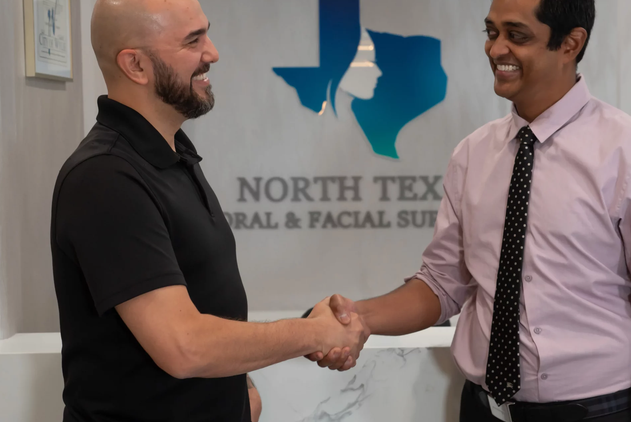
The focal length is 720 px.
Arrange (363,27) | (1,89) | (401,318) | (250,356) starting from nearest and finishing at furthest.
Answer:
(250,356) → (401,318) → (1,89) → (363,27)

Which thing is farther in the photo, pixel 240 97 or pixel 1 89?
pixel 240 97

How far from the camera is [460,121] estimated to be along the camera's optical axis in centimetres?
401

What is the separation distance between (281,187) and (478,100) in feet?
3.99

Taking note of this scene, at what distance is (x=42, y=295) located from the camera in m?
2.74

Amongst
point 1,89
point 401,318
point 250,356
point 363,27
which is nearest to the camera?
point 250,356

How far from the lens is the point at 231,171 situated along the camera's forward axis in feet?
13.5

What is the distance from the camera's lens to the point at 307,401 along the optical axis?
6.29 feet

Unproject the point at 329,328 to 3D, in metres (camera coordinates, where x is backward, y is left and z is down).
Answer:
(-1.61, -0.03, 0.26)

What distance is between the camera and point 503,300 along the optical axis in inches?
59.3

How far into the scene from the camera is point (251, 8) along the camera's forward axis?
13.2ft

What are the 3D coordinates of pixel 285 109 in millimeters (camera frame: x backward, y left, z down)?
(-4064, 168, -578)

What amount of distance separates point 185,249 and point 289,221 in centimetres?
278

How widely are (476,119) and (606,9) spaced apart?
2.95 feet

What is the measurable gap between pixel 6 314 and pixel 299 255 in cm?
200

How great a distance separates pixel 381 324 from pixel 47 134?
1647mm

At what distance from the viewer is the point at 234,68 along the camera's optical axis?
4051 mm

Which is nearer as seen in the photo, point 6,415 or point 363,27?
point 6,415

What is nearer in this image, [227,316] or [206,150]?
[227,316]

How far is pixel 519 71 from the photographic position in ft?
5.11

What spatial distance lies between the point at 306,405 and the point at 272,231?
2.25 meters

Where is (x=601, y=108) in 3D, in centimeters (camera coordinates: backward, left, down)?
(-154, -63, -23)

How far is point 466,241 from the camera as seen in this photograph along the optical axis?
1.66 m
